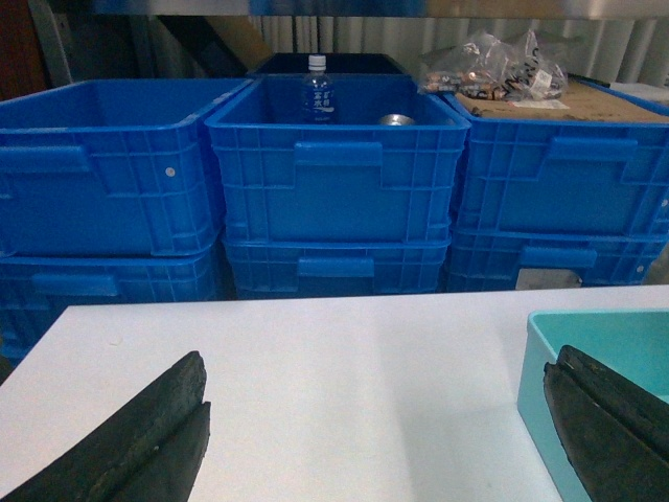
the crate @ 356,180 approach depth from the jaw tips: 0.428 metres
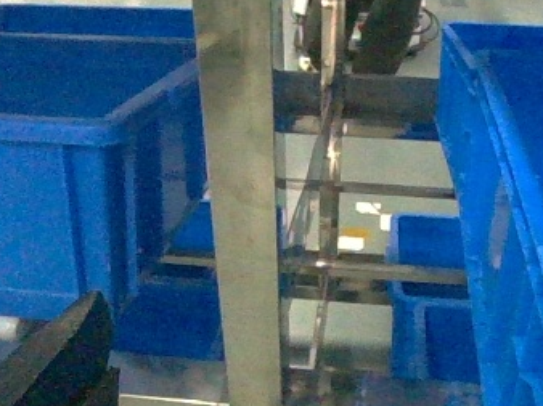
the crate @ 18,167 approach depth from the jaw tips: 0.319 metres
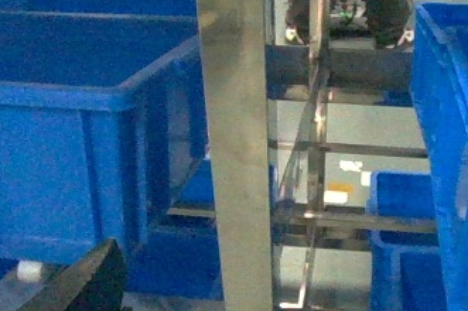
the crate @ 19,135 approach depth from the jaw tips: 0.322 metres
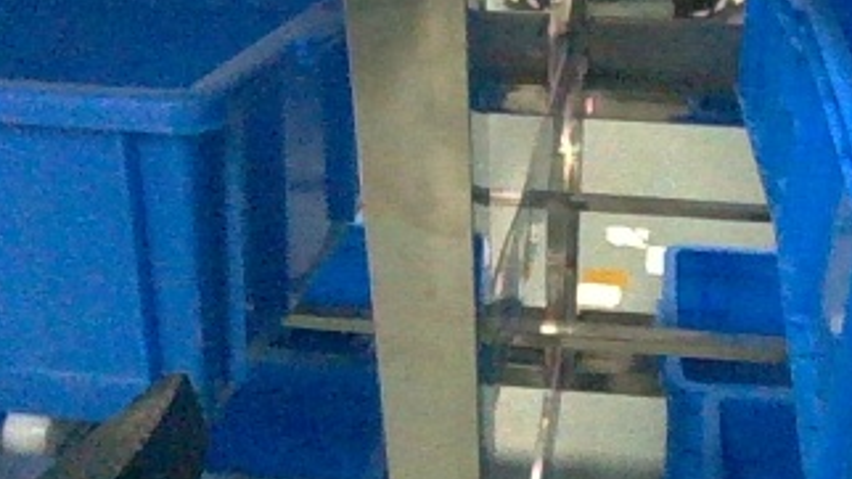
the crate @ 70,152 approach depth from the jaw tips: 0.319 metres
